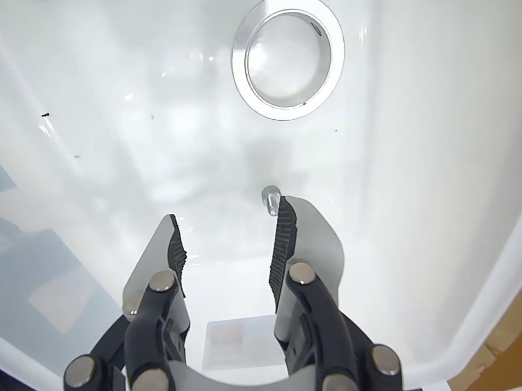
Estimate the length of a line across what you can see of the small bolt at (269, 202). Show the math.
Real span ≈ 1.8 cm
Opposite edges: (268, 212), (273, 185)
Apparent span = sqrt((273 - 268)^2 + (212 - 185)^2) = 27 px
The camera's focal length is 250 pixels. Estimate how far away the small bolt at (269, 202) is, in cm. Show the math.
Distance from the camera = focal length * real span / apparent span = 250 * 1.8 / 27 = 16.7 cm
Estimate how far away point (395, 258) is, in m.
0.204
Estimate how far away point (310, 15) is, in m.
0.097
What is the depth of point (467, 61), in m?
0.116
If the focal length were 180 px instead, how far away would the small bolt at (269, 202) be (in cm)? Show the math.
Distance from the camera = focal length * real span / apparent span = 180 * 1.8 / 27 = 12.0 cm
